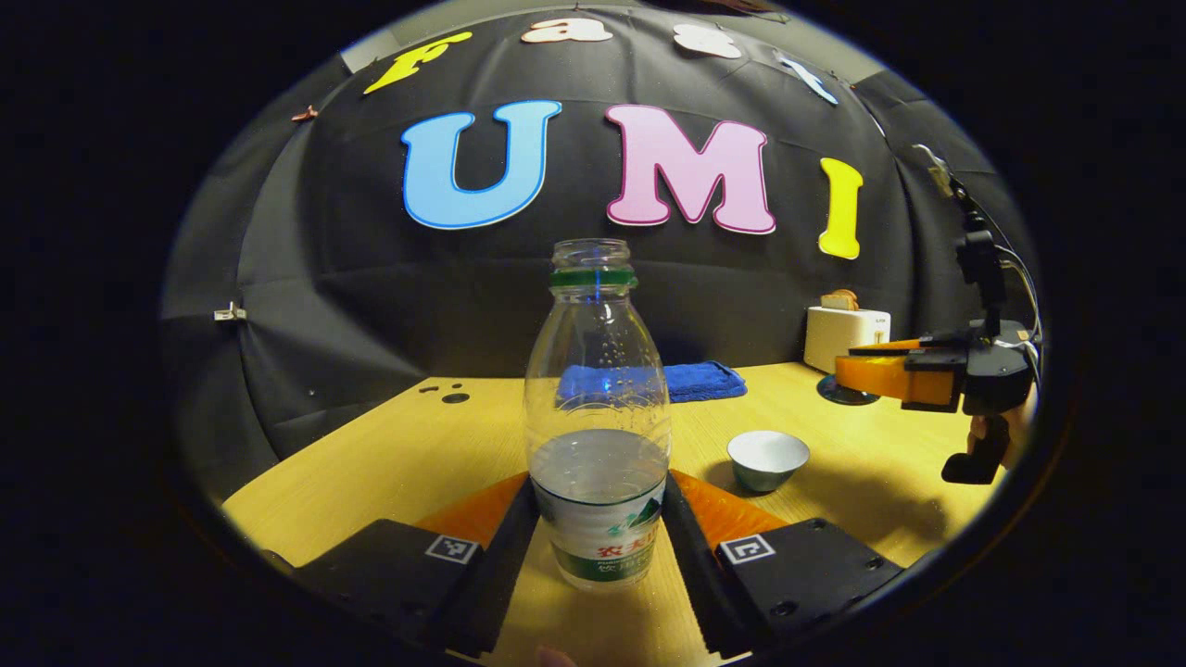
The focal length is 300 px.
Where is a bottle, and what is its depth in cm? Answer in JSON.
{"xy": [595, 387], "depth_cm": 10.2}
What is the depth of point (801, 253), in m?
0.538
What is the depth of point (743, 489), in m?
0.233
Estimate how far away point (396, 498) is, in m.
0.211
